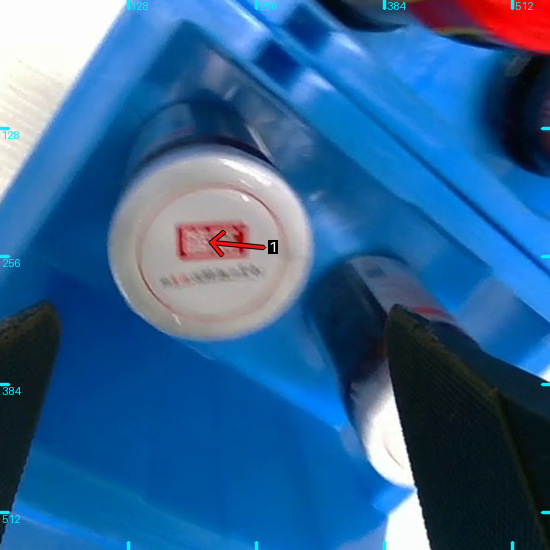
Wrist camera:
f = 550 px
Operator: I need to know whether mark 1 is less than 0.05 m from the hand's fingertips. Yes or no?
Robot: yes
